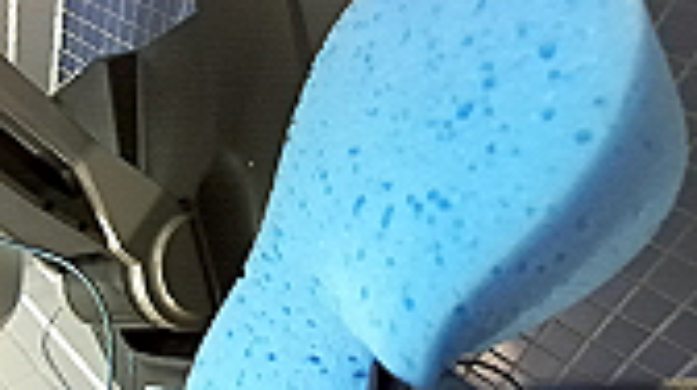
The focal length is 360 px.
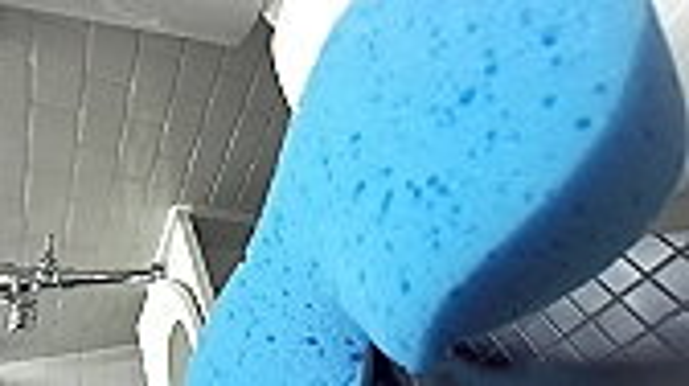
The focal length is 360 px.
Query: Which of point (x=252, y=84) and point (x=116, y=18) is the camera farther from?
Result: point (x=252, y=84)
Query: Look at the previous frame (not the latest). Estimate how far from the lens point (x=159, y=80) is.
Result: 49.6 cm
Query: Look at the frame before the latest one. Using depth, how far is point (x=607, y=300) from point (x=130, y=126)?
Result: 69.6 cm
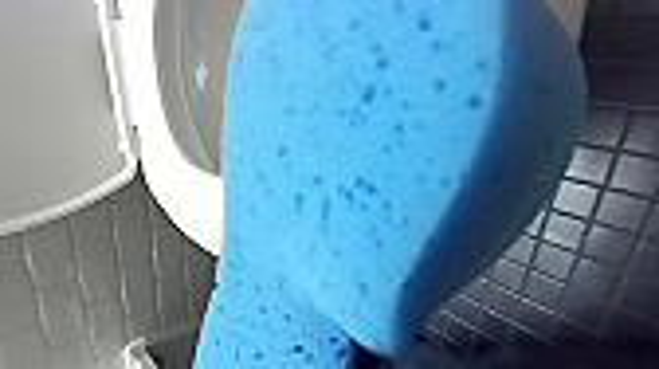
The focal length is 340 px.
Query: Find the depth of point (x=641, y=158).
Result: 42.2 cm
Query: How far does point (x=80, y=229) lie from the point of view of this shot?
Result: 73.8 cm
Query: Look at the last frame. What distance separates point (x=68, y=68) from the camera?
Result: 50.0 cm
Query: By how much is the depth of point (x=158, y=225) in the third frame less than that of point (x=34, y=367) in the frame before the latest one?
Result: 30.3 cm
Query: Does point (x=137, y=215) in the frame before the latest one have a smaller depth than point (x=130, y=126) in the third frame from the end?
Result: nope
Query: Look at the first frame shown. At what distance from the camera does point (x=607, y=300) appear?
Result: 48.9 cm
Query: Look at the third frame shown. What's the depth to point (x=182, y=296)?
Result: 97.1 cm
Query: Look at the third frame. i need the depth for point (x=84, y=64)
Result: 51.0 cm
